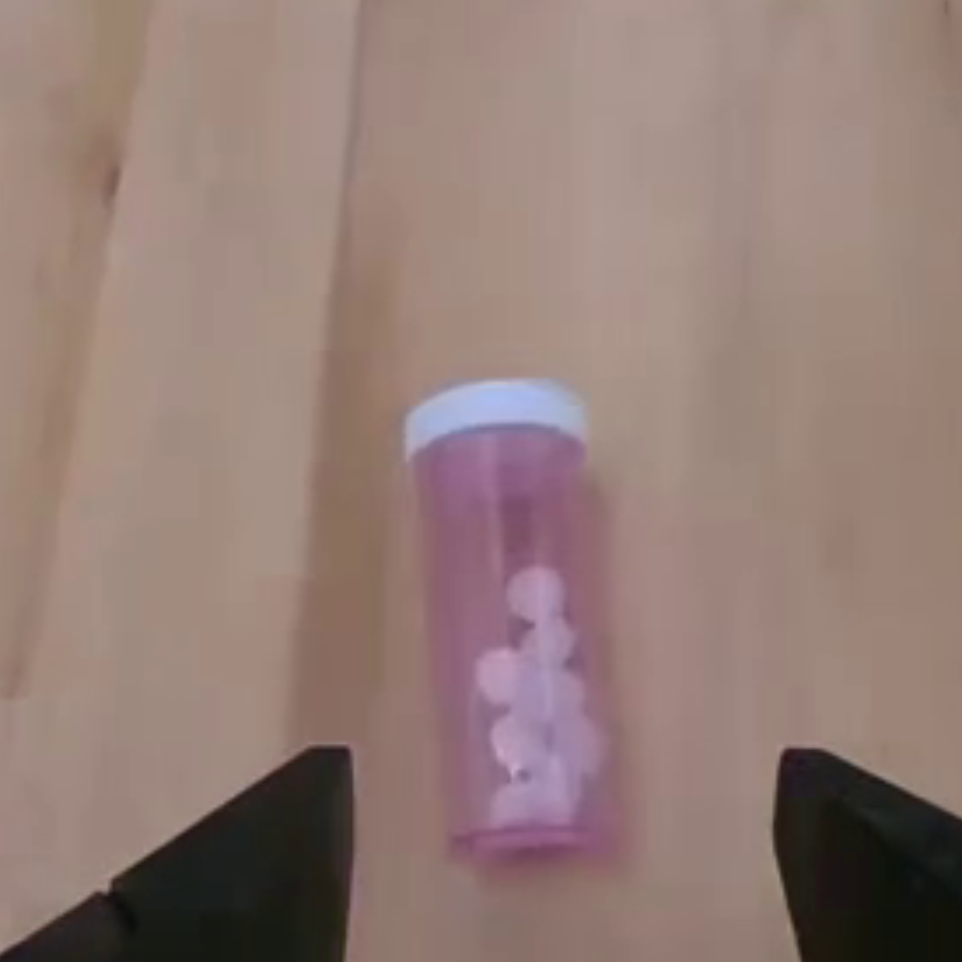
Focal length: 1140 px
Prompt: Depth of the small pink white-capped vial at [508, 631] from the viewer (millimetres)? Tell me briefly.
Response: The z-distance from the camera to the small pink white-capped vial at [508, 631] is 164 millimetres.

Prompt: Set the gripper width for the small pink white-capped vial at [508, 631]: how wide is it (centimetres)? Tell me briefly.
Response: The small pink white-capped vial at [508, 631] is approximately 2.5 centimetres in width.

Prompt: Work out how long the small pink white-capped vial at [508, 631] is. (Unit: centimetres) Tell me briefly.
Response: The overall length of the small pink white-capped vial at [508, 631] works out to 6.3 centimetres.

